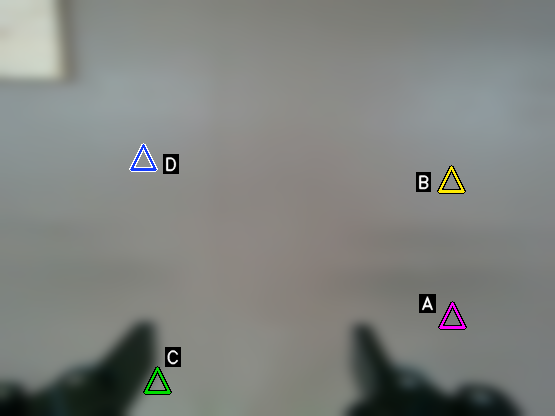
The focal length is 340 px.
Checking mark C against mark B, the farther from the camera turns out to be mark C.
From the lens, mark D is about 54.7 cm away.
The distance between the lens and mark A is 58.5 cm.
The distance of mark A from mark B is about 24.0 cm.
